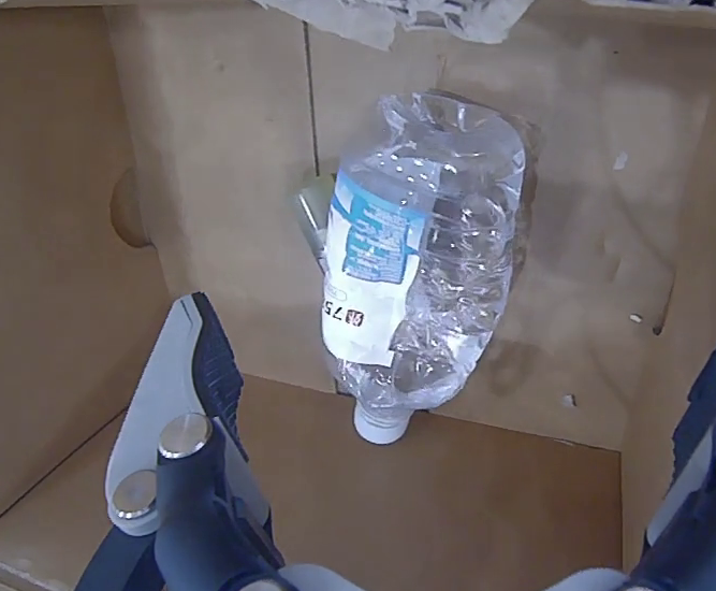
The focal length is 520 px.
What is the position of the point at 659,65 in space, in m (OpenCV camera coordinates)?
(0.111, -0.084, 0.167)

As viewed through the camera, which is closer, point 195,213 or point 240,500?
point 240,500

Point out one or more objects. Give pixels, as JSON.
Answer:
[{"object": "bottle", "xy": [409, 263]}]

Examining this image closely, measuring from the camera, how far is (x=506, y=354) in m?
0.269

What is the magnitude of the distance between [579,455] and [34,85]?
1.074ft

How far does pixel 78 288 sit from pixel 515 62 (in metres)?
0.245

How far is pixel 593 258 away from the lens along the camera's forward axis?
0.722 feet

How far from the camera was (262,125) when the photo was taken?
25.2 centimetres

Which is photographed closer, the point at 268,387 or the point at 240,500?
the point at 240,500

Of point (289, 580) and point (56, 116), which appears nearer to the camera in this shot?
point (289, 580)

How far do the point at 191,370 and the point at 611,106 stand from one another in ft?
0.566

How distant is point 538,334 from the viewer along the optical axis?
0.835ft

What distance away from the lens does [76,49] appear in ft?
0.840

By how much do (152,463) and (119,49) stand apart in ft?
0.792

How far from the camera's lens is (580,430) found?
279mm

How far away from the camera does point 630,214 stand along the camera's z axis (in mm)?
202

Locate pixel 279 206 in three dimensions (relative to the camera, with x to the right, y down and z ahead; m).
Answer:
(-0.040, -0.042, 0.274)

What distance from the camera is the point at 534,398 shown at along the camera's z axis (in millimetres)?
279
